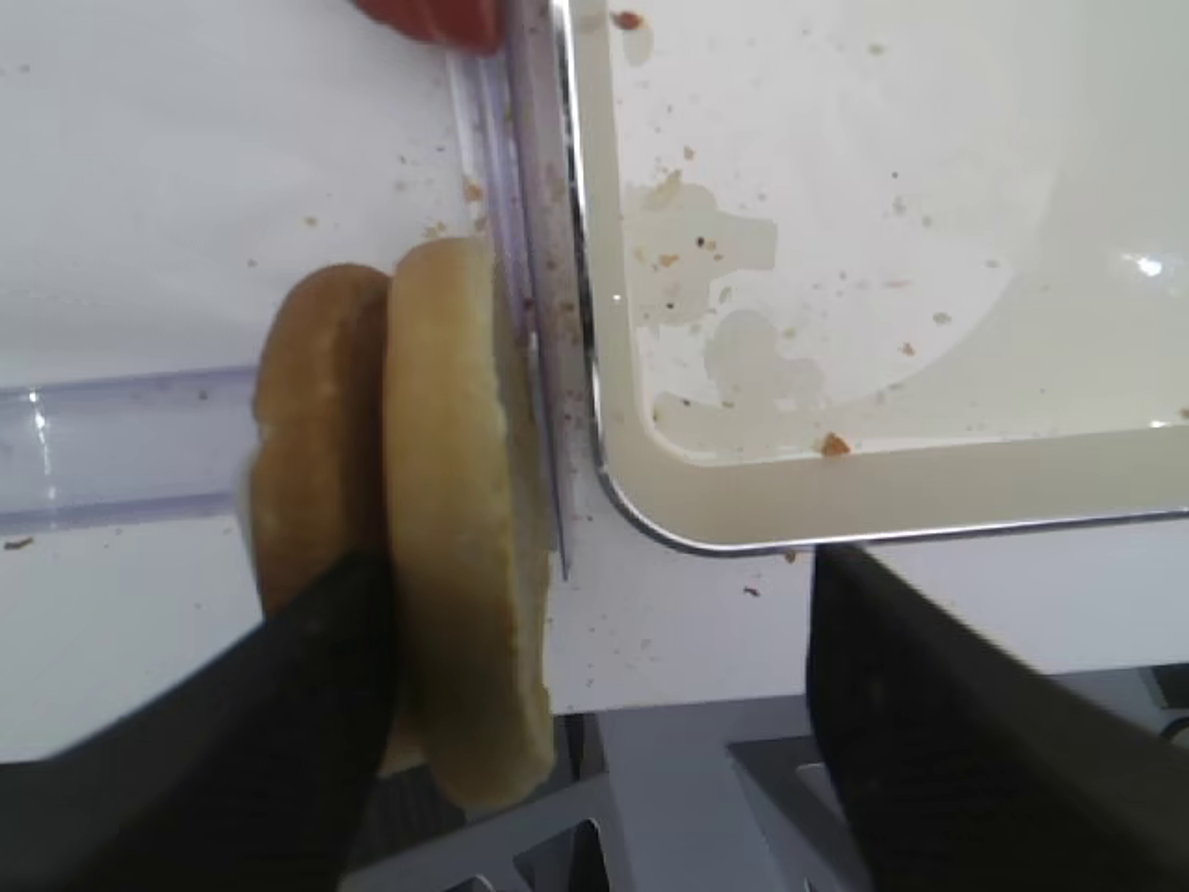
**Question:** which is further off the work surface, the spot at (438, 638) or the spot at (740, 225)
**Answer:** the spot at (438, 638)

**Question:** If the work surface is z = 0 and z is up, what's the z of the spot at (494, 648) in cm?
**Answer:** 9.6 cm

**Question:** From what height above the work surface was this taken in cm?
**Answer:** 19.6 cm

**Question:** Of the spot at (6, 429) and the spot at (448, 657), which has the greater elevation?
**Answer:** the spot at (448, 657)

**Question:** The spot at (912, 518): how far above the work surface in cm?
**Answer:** 2.2 cm

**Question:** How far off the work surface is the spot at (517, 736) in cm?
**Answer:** 9.6 cm

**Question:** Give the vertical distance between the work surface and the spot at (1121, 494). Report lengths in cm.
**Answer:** 2.0 cm

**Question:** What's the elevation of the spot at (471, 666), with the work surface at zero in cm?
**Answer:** 9.7 cm

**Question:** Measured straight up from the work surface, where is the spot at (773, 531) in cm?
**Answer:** 2.3 cm

